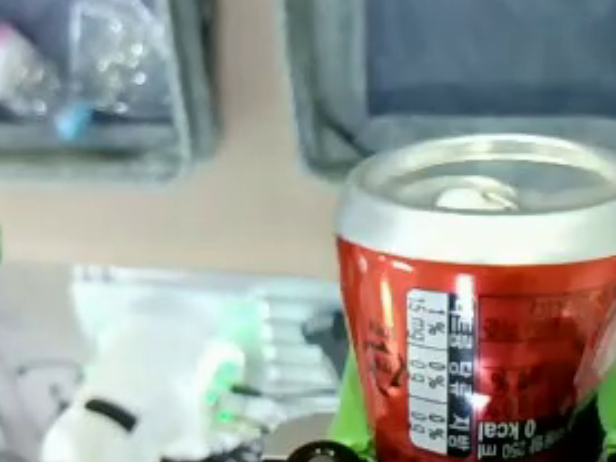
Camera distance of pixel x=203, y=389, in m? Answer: 0.896 meters
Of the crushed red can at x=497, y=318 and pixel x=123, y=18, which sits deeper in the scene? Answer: pixel x=123, y=18
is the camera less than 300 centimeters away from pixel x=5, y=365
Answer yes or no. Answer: yes
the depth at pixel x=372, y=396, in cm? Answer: 11.7 centimeters
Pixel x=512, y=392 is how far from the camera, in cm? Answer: 10.6 centimeters
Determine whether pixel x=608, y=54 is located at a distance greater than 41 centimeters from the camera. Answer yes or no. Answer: yes
